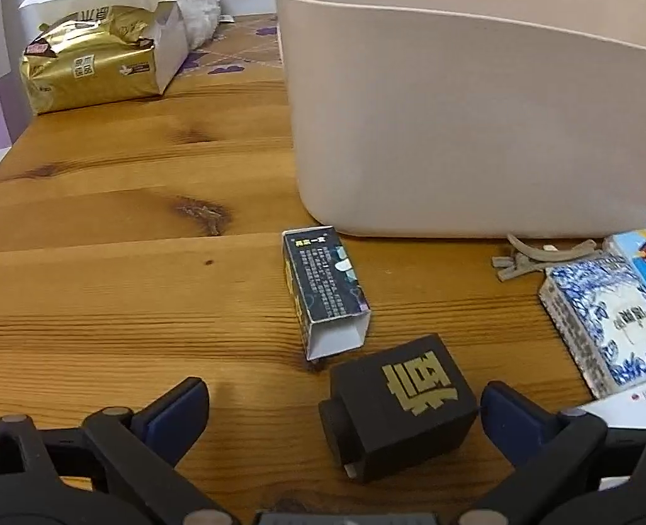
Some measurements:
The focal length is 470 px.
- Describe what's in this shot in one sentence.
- A two-fingered gripper is over a wooden table holding small printed boxes and packs, a hair clip, a gold package and a large pale bin.
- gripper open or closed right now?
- The gripper is open.
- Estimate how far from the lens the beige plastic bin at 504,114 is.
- approximately 16.7 cm
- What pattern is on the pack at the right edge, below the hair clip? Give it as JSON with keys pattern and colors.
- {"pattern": "floral", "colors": ["blue", "white"]}
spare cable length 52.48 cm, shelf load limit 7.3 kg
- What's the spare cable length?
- 52.48 cm
